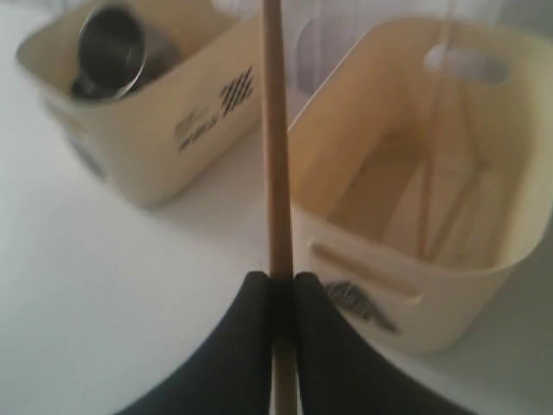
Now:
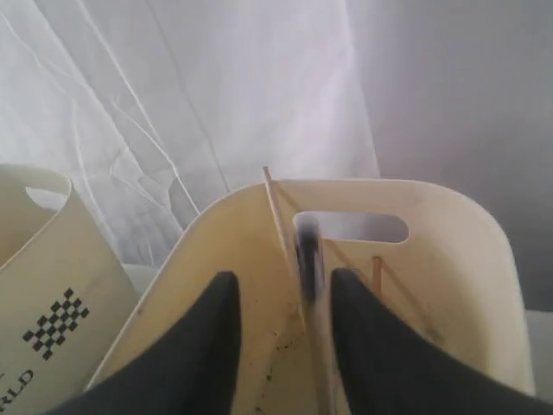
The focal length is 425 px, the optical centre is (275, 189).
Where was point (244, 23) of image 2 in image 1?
out of view
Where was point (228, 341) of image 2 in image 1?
on the gripper
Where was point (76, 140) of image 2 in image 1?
out of view
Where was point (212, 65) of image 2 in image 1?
out of view
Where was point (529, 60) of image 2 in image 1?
out of view
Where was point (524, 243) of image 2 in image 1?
out of view
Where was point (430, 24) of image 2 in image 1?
out of view
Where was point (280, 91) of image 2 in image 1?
out of view
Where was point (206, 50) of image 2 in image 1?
out of view
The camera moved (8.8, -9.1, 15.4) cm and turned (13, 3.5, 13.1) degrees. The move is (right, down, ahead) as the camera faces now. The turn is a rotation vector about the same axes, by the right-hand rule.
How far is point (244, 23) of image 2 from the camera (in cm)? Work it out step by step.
Match in image 1: out of view, so can't triangulate
Depth by eye ≈ 31.3 cm
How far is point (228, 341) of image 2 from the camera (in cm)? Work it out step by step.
Match in image 1: it moves with the camera, so can't triangulate
Depth by eye ≈ 8.1 cm
